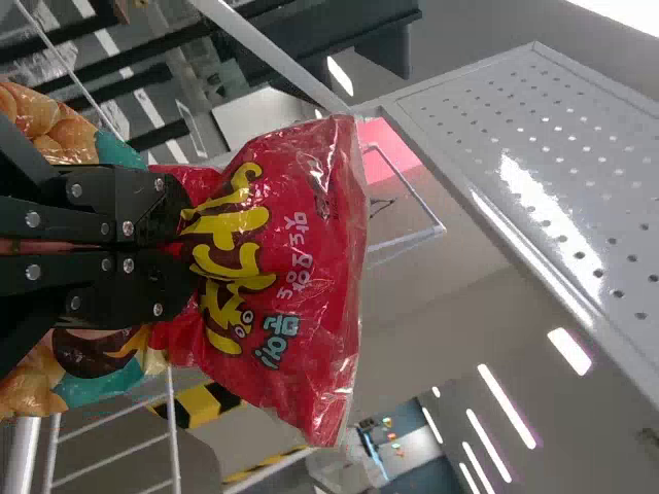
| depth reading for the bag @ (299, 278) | 17.2 cm |
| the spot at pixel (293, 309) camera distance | 17.4 cm |
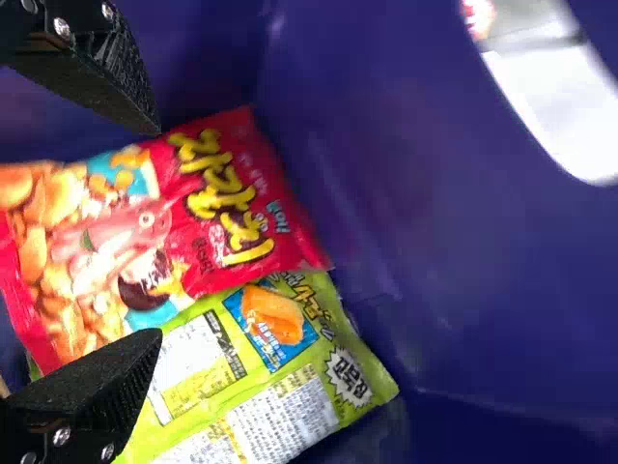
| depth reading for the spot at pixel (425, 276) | 25.8 cm |
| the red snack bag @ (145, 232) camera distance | 28.2 cm |
